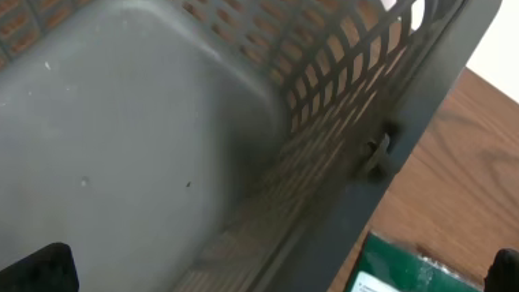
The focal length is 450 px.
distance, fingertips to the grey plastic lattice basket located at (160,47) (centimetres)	39.7
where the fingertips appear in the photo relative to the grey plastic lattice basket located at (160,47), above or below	below
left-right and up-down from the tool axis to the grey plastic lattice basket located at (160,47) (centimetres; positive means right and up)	-12.7, -6.5
